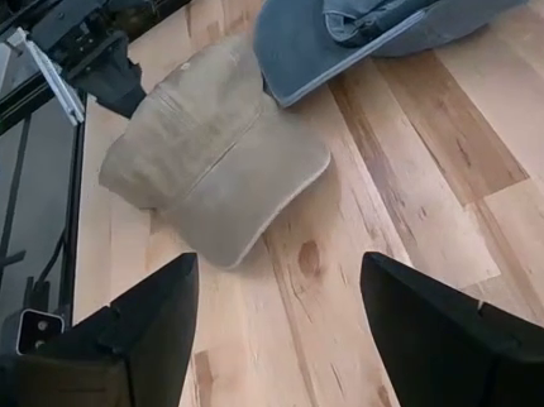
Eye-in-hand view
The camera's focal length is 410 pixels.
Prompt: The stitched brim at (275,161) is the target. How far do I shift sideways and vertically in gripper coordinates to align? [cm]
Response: right 1.0 cm, then down 3.0 cm

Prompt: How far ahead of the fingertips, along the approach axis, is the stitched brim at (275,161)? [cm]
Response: around 21.3 cm

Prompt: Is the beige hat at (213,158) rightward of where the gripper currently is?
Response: no

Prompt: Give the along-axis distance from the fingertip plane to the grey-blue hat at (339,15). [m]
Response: around 0.325 m

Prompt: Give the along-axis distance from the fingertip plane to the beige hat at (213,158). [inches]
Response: around 9.0 in

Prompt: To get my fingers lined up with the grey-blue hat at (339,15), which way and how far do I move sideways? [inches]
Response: right 2.9 in

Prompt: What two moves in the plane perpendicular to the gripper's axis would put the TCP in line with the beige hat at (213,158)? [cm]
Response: left 3.9 cm, then down 3.2 cm

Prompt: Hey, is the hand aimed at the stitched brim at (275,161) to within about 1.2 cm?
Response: no

